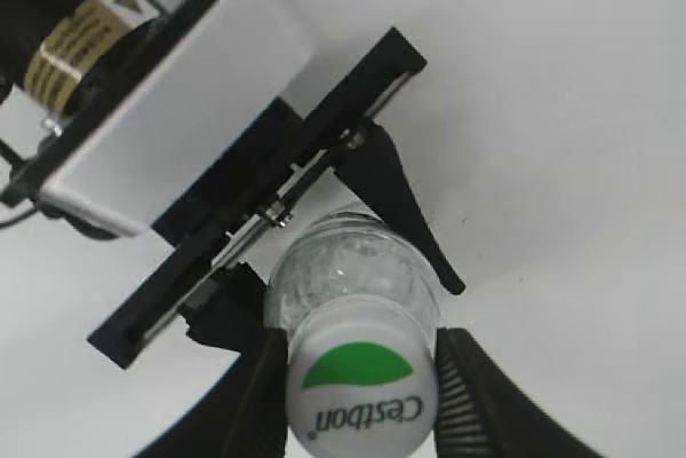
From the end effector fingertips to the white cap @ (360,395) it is 1.6 centimetres.
